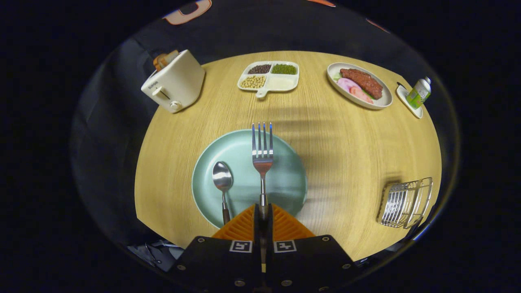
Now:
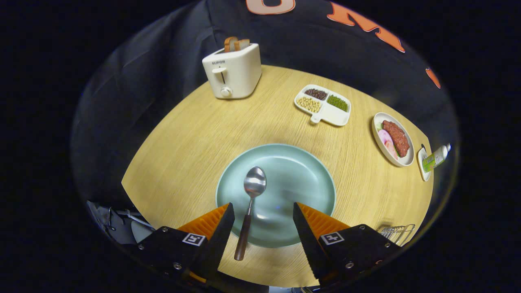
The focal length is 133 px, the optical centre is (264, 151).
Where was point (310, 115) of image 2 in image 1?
[256, 92]
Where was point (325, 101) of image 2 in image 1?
[269, 72]
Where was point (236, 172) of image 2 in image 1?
[203, 174]
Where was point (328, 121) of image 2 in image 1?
[276, 89]
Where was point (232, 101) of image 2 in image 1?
[185, 109]
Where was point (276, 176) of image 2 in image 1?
[239, 163]
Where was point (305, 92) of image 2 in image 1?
[248, 72]
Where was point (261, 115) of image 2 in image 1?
[211, 112]
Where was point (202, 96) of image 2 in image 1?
[161, 116]
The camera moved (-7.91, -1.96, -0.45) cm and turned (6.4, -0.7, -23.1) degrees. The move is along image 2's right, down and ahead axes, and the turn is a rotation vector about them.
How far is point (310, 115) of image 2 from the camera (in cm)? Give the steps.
In image 1: (256, 92)
Lens distortion: too large to triangulate
Depth ≈ 34.6 cm
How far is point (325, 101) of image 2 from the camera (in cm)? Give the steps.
In image 1: (269, 72)
Lens distortion: too large to triangulate
Depth ≈ 36.1 cm
